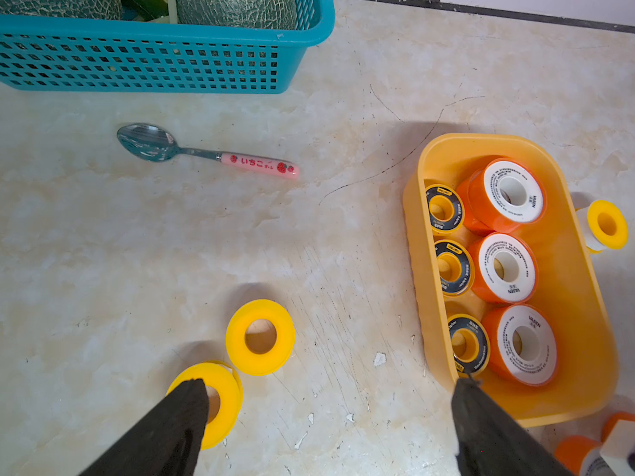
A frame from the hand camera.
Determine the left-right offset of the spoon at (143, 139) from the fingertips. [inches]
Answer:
6.8 to the left
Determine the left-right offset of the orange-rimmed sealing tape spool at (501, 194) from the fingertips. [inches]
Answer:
7.5 to the right
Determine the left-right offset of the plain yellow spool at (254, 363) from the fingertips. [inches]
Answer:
2.2 to the left
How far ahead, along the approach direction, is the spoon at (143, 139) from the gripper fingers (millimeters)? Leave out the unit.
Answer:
225
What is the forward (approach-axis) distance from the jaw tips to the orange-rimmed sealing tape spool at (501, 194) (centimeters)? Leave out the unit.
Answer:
23.4
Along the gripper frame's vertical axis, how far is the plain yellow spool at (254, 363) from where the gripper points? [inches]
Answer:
4.2 down
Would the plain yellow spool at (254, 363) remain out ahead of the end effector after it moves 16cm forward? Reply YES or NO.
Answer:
NO
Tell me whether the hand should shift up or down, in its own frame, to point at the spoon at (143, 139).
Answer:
up
